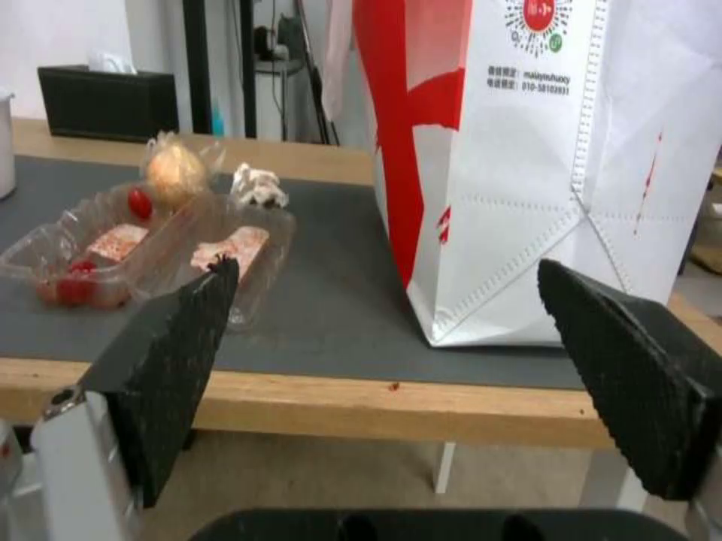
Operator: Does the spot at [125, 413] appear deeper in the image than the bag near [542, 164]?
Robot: No
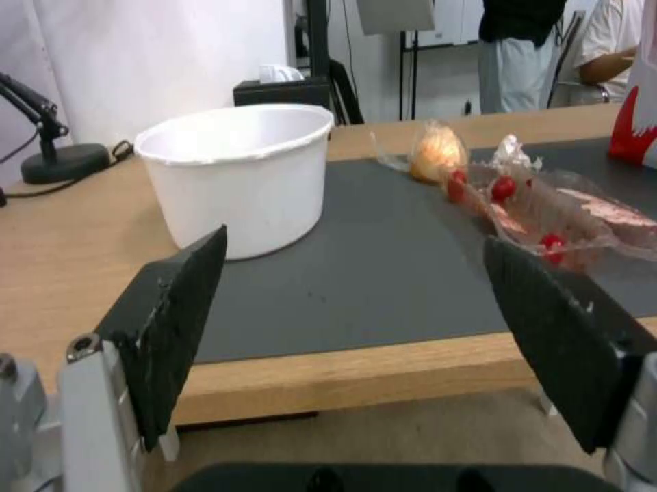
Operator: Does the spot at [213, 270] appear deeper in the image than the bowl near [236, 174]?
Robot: No
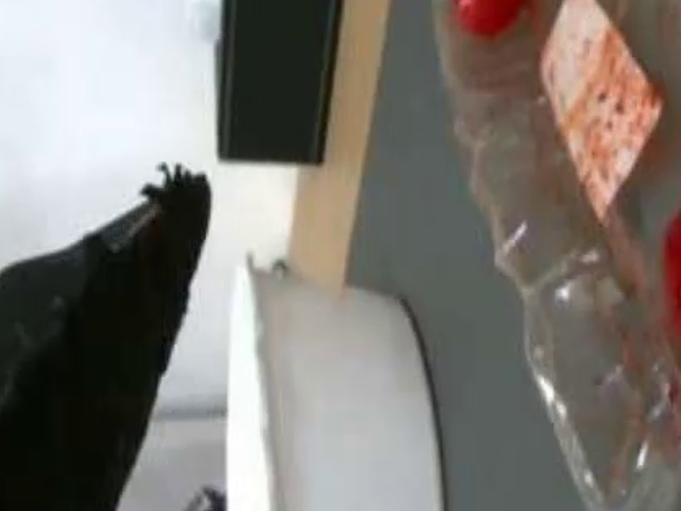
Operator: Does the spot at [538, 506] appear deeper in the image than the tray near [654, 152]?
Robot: Yes
